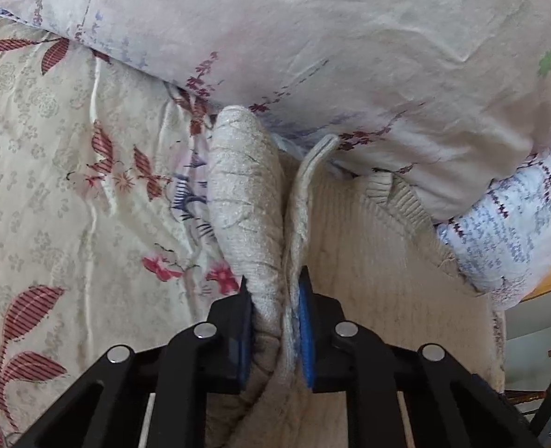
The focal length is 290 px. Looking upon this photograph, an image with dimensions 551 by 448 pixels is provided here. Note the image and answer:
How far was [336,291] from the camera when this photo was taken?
168 millimetres

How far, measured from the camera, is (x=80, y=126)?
4.47 inches

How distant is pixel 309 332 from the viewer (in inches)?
3.31

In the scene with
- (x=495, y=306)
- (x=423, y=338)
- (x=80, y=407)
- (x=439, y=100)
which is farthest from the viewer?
(x=495, y=306)

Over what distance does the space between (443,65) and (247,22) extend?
97mm

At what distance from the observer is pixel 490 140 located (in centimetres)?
16.0

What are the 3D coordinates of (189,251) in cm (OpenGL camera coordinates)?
(-4.2, -1.4, -13.5)

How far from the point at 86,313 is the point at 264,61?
13.7 cm

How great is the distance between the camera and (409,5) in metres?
0.086

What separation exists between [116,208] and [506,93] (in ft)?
0.760

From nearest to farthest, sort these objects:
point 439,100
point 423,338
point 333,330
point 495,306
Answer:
point 333,330 < point 439,100 < point 423,338 < point 495,306

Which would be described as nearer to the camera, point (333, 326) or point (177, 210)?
point (333, 326)

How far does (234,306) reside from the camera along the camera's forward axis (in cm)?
9.5

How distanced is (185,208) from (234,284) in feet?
0.152

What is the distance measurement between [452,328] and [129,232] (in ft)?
1.070

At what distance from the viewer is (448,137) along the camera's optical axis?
0.158 meters

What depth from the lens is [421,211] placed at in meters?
0.251

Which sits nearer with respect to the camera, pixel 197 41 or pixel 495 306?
pixel 197 41

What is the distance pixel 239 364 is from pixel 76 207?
98 millimetres

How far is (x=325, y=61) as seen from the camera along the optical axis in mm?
115

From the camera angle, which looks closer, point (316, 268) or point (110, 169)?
point (110, 169)

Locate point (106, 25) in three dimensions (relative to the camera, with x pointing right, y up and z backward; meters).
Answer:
(-0.086, 0.098, -0.099)

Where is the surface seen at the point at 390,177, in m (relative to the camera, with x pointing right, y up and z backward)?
(0.092, 0.037, -0.213)
